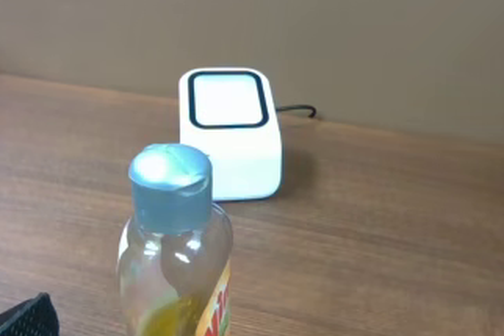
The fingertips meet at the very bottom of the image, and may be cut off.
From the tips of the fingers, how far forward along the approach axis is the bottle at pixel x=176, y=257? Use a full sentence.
Moving straight along its axis, the tool tip reaches the level of the bottle at pixel x=176, y=257 after 8.6 centimetres.
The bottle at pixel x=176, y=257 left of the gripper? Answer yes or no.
Yes.
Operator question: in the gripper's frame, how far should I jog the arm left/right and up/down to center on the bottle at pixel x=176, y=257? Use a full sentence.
In the gripper frame, pointing the fingers straight at the bottle at pixel x=176, y=257 calls for a shift of 4.9 centimetres left and 5.1 centimetres down.
